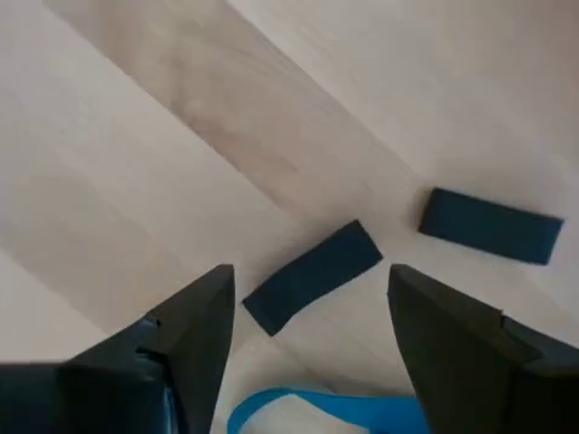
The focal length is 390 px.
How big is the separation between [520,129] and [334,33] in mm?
86

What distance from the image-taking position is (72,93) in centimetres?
15.9

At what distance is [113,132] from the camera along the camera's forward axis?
0.162m

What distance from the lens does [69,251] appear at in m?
0.169

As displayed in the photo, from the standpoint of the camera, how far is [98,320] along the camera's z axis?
17.4 cm

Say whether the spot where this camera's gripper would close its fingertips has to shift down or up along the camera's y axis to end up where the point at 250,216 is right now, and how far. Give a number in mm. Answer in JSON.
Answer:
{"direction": "up", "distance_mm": 19}

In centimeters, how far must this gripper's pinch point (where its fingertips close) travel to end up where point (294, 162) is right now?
6.9

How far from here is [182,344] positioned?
0.064m

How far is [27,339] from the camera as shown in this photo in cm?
17.5

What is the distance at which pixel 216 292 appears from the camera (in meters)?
0.085

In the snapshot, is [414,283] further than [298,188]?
No

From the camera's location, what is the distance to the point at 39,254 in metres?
0.169

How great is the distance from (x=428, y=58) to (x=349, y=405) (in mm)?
151

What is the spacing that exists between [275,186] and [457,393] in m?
0.110

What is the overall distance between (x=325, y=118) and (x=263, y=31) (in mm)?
42

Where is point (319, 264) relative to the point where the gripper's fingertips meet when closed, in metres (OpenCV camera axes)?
(0.004, 0.001, 0.051)

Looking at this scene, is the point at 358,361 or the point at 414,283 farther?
the point at 358,361

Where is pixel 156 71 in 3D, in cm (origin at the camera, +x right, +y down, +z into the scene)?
(-5.5, -5.9, 15.8)

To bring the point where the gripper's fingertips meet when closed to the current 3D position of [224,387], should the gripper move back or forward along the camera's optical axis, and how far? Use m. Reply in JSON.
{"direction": "back", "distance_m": 0.036}

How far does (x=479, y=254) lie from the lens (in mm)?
170

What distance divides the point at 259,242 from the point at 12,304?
11.5 centimetres

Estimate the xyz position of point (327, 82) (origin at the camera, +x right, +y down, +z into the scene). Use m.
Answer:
(0.015, -0.055, 0.159)

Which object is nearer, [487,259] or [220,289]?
[220,289]

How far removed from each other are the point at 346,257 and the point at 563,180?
0.097 meters

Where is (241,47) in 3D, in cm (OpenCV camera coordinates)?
(-1.9, -6.8, 15.7)
